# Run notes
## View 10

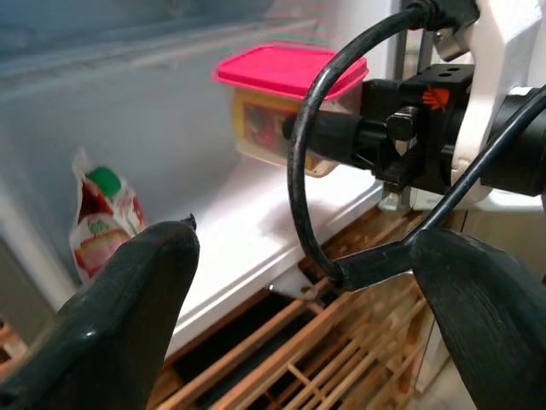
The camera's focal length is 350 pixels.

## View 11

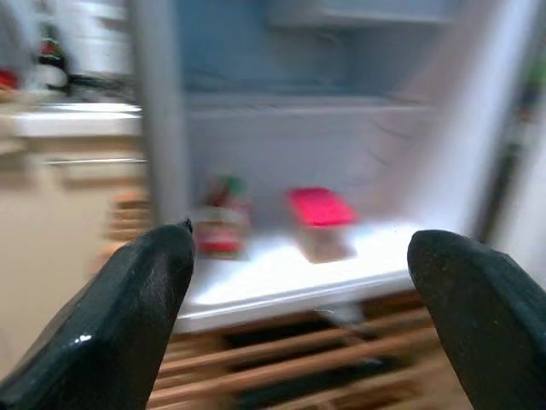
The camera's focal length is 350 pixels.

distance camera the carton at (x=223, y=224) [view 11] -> 43.7 cm
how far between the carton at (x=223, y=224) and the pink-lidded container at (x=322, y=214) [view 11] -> 12.4 cm
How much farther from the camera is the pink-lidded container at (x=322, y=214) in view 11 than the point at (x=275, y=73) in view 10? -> 21.5 cm
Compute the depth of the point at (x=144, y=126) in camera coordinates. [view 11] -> 28.2 cm
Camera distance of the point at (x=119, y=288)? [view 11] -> 6.3 cm
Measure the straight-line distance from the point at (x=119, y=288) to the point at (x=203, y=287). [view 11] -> 35.4 cm
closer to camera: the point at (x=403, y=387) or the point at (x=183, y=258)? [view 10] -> the point at (x=183, y=258)
